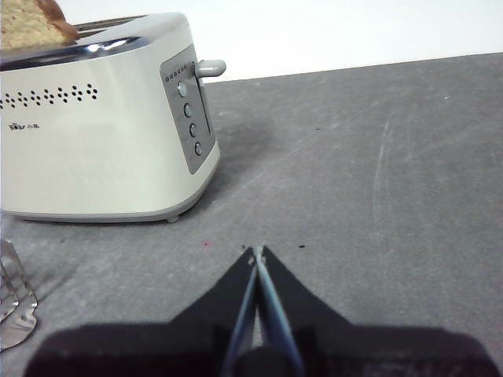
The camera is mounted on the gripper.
Operator: What is the two-direction offset between the gripper axis and the button at <182, 88> in centimetres? Number only. Positive means right and up.
Robot: (-7.1, +3.8)
Operator: how far the toaster at <108, 141> from gripper fingers
In centimetres, please. Number only.
Robot: 23.9
Operator: Tell me the up/down offset of the bread at <32, 23> relative to the end effector's line of sight in the wrist image. In centimetres, please. Number only. Positive means up.
Robot: +9.3
